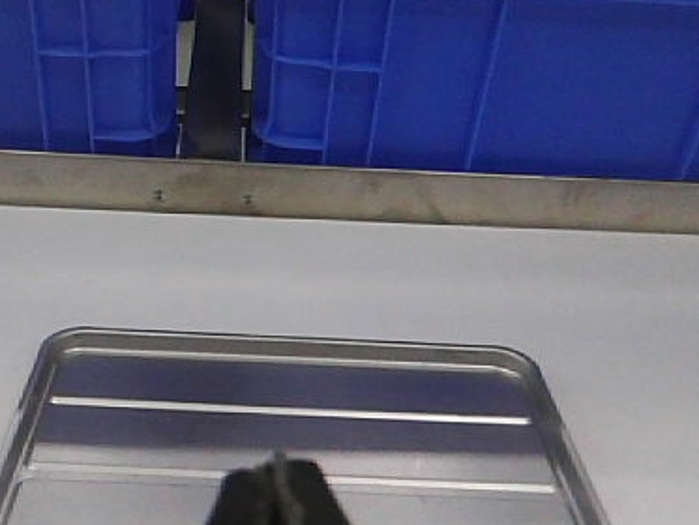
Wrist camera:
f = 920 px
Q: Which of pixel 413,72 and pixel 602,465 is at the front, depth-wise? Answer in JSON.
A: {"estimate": "pixel 602,465"}
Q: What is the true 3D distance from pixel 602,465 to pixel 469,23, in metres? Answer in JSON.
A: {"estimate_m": 0.264}
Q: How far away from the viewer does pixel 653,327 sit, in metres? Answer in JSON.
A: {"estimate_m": 0.520}
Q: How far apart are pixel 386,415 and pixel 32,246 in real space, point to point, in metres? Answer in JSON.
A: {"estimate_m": 0.243}
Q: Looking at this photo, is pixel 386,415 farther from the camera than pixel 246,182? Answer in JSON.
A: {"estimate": false}
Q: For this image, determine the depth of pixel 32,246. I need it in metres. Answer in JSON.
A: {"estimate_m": 0.528}
